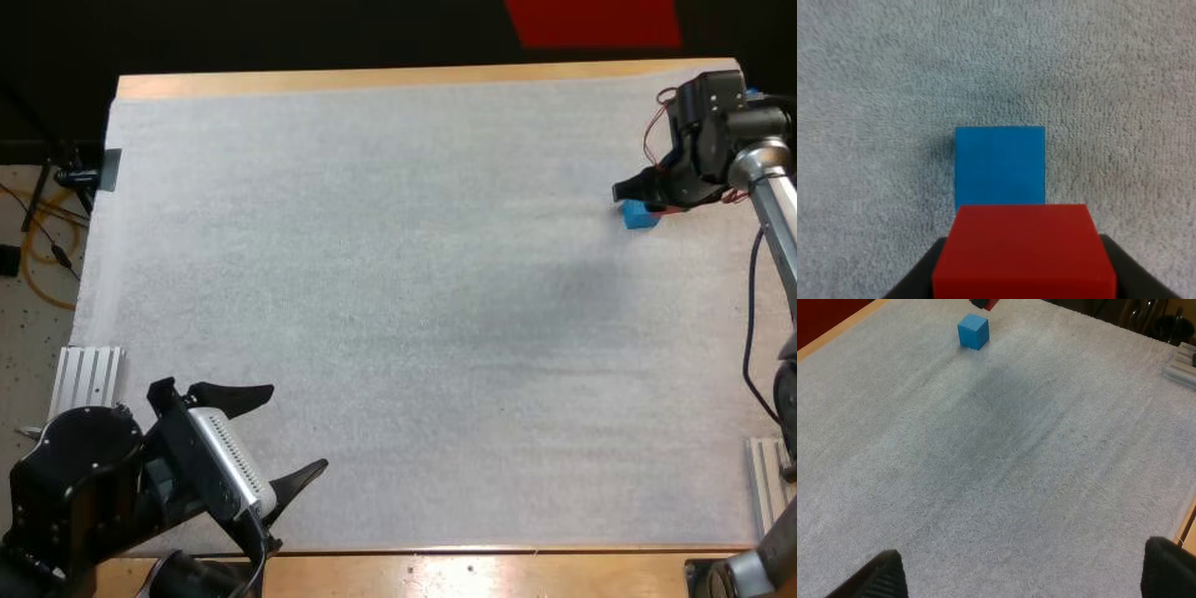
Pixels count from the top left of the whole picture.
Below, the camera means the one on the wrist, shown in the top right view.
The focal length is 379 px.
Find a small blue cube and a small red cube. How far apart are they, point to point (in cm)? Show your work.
Small blue cube: at (1000, 165), depth ≈ 17.0 cm
Small red cube: at (1025, 250), depth ≈ 9.2 cm
Offset across the image ≈ 2.0 cm
Depth offset = 17.0 − 9.2 = 7.8 cm
Straight-line distance = √(offset across the image² + depth offset²) = √(2.0² + 7.8²) = 8.1 cm
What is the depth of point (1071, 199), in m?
0.21
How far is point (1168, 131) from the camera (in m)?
0.21
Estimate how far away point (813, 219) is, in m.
0.21
